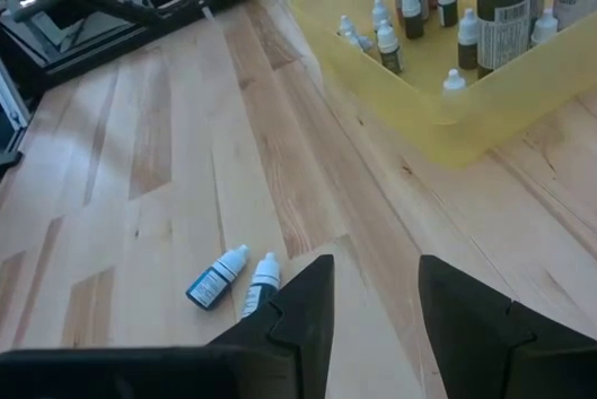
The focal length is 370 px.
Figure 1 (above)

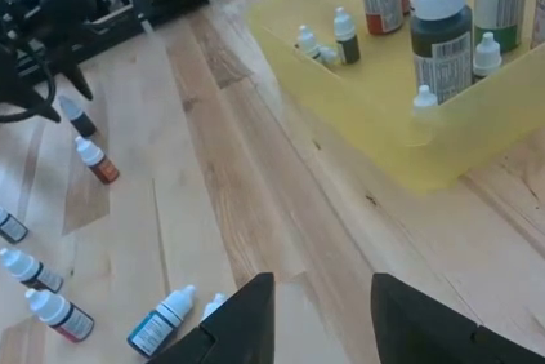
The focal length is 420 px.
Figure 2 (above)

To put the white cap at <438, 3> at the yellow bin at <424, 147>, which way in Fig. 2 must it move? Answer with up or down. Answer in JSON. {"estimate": "down"}
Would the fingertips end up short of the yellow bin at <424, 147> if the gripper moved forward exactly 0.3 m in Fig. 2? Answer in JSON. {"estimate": false}
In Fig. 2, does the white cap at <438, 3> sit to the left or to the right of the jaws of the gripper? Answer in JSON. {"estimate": "right"}
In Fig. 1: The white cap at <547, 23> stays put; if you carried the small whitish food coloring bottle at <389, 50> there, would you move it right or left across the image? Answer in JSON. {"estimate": "right"}
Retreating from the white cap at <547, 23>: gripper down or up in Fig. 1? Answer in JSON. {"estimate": "down"}
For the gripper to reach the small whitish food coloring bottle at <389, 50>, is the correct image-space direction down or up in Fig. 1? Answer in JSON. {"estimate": "up"}
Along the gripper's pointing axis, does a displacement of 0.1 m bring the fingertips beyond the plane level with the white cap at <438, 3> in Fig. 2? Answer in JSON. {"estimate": false}
